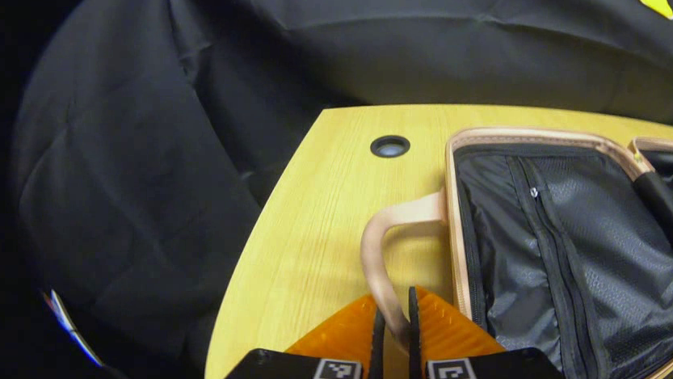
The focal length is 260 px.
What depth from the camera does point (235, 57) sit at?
1.307ft

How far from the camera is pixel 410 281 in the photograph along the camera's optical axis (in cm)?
17.5

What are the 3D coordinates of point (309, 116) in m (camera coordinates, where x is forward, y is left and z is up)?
(0.477, 0.058, 0.157)

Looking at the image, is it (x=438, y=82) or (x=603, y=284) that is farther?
(x=438, y=82)

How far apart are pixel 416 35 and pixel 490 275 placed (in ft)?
1.246

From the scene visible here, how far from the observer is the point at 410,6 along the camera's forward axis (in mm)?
279

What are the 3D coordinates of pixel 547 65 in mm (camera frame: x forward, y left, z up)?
(266, -329, 241)

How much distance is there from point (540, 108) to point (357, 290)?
45.3cm

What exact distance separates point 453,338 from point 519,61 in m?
0.441

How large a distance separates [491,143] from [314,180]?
0.194 m

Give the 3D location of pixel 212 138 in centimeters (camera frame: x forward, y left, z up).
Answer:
(44.5, 24.4, 10.5)

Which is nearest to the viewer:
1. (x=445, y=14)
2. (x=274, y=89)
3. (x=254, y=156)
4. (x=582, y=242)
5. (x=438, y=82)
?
(x=582, y=242)

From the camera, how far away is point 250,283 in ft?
0.662

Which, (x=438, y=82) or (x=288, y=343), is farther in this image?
(x=438, y=82)

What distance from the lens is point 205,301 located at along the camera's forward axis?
0.528 metres

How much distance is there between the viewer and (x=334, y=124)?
1.299ft

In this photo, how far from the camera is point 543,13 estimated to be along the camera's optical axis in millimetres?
203

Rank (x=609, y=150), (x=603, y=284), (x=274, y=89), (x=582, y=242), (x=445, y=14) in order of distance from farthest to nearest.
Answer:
(x=274, y=89), (x=445, y=14), (x=609, y=150), (x=582, y=242), (x=603, y=284)

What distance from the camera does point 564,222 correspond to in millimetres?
133

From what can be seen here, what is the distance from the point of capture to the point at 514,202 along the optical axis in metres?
0.164

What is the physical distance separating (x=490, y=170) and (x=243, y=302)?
0.828 ft

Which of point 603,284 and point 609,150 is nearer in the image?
point 603,284

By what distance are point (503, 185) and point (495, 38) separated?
29.6 cm
